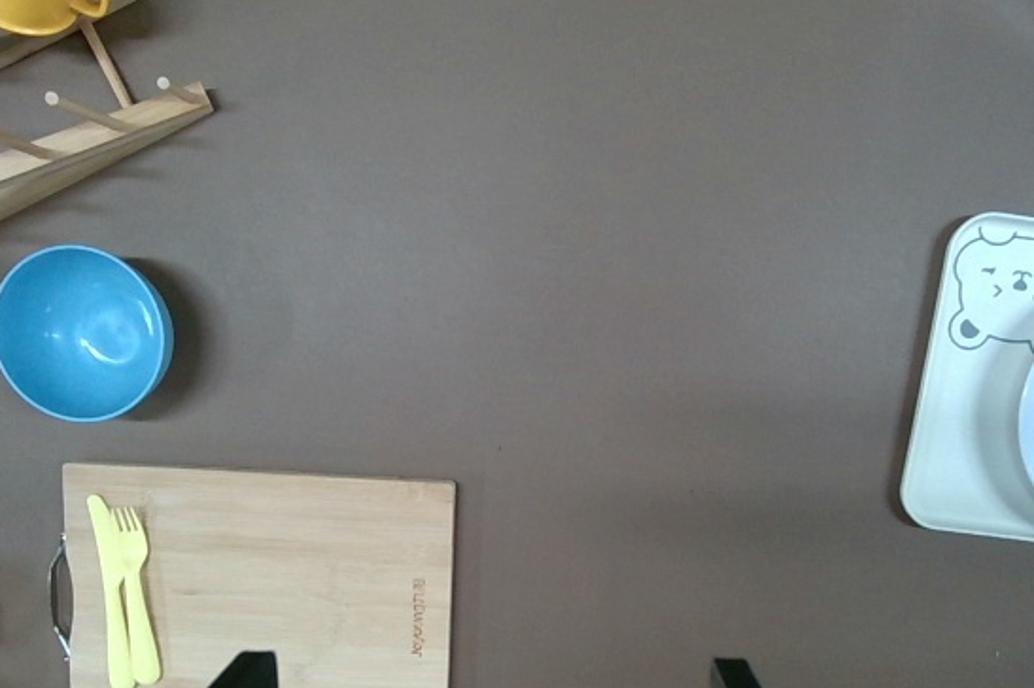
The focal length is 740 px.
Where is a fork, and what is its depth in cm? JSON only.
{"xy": [133, 541], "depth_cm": 61.4}
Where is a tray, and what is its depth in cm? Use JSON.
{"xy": [1019, 273], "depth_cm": 60.2}
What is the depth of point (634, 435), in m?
0.621
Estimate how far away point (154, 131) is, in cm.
57.3
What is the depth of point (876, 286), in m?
0.607
